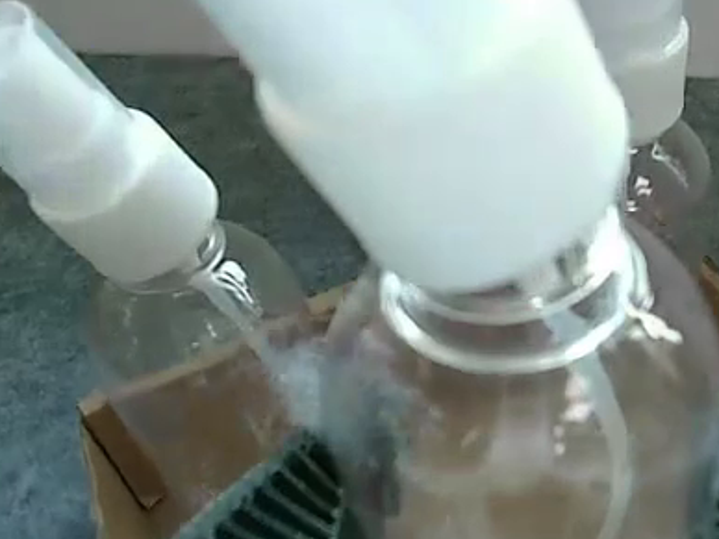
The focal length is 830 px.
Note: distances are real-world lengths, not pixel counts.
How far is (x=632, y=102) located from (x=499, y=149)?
0.091 metres

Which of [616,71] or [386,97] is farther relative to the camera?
[616,71]

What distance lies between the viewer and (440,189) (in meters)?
0.066

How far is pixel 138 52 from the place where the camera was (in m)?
0.408

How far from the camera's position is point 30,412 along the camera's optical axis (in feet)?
0.859

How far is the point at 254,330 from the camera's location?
0.155 m

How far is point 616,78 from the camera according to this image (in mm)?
142

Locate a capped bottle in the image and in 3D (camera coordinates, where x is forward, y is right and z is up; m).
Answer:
[523,378], at (0.084, 0.017, -0.011)

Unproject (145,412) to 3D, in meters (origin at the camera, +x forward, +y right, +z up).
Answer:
(0.159, -0.039, -0.026)

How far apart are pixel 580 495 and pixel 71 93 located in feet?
0.275

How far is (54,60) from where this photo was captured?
0.117 m

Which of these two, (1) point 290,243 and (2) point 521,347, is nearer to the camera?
(2) point 521,347

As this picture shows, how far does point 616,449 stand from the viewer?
86 millimetres

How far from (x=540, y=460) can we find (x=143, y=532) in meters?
0.153

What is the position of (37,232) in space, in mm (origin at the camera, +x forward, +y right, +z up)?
(324, -118, 14)

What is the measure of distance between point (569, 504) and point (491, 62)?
5.2 cm

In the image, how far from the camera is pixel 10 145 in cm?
11.4

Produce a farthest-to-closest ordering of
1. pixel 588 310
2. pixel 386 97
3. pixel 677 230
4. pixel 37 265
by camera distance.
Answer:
pixel 37 265
pixel 677 230
pixel 588 310
pixel 386 97
